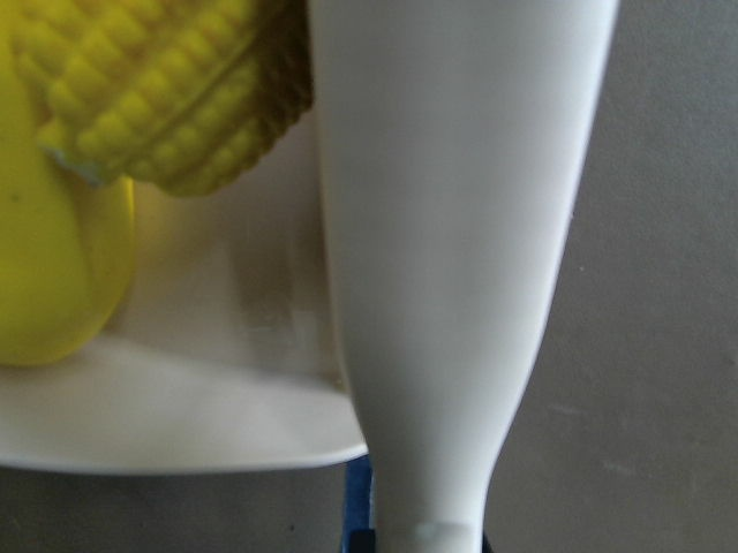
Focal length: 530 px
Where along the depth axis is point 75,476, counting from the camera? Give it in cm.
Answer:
18.8 cm from the camera.
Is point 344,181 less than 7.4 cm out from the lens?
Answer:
No.
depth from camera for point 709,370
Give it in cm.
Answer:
It's about 18.6 cm away.
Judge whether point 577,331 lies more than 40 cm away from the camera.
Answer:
No.
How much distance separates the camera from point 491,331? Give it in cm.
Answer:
Estimated at 10.0 cm.
